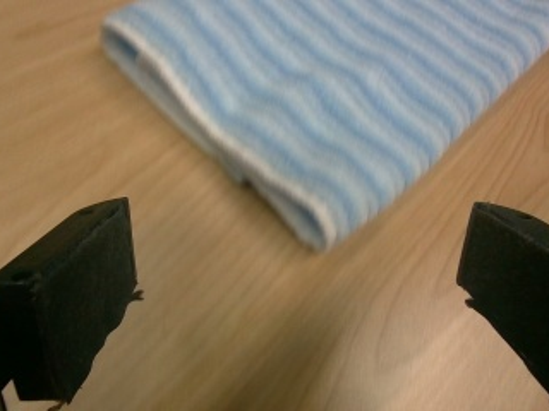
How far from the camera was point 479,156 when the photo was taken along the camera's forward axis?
0.180 metres

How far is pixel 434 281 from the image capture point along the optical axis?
5.84 inches

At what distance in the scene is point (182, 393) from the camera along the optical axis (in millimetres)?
120

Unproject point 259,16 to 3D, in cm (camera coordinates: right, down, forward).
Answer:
(-0.7, -9.6, 18.7)

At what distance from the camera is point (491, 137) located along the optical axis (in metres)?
0.186

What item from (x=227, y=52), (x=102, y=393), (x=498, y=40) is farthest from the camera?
(x=498, y=40)

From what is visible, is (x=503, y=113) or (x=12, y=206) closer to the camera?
(x=12, y=206)

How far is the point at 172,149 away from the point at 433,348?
5.17 inches

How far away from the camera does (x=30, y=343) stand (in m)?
0.061

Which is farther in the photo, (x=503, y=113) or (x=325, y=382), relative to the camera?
(x=503, y=113)

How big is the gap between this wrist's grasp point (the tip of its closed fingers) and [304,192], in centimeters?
2.8

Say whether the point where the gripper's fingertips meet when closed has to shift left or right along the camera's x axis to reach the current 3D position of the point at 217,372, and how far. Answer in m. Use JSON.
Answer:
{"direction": "left", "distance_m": 0.026}

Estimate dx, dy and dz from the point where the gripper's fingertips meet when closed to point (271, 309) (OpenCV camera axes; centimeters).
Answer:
(-0.8, 3.2, 2.4)

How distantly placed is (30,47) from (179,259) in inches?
5.46

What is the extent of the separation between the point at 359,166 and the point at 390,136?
0.094 feet

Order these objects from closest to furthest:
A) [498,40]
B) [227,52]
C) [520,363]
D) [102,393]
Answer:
[102,393]
[520,363]
[227,52]
[498,40]

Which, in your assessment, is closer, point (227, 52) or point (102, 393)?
point (102, 393)

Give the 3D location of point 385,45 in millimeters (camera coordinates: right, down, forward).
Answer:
(58, -84, 196)

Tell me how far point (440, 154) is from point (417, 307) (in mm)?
72

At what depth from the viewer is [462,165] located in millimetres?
177

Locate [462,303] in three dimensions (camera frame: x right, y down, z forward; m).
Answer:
(0.072, 0.038, 0.145)

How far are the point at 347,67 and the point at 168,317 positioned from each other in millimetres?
140

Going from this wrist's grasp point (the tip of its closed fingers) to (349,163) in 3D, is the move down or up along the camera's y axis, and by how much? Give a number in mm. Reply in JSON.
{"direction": "up", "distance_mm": 23}

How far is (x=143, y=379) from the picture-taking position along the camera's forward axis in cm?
12.1

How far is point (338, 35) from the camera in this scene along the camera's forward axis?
0.195m

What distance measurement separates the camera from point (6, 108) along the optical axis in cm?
16.2

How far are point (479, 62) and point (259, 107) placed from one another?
0.409 ft
